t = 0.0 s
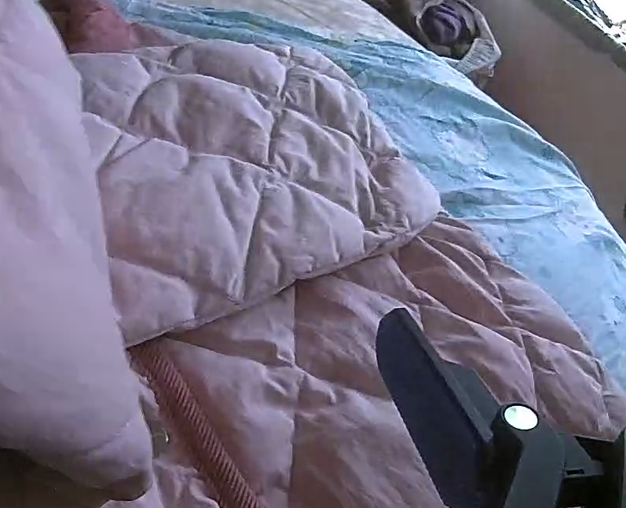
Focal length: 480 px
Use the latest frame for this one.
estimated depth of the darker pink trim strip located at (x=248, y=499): 15 centimeters
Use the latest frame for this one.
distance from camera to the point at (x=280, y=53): 35 centimeters
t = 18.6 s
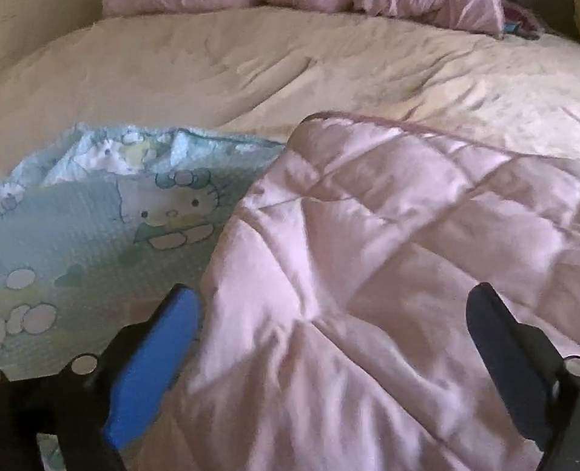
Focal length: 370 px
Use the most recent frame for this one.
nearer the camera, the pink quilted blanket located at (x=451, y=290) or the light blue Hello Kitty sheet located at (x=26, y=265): the pink quilted blanket
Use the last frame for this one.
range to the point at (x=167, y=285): 27 centimeters
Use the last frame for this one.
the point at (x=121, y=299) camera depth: 26 centimeters
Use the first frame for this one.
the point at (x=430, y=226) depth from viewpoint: 31 centimeters
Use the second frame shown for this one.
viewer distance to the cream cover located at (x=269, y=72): 60 centimeters
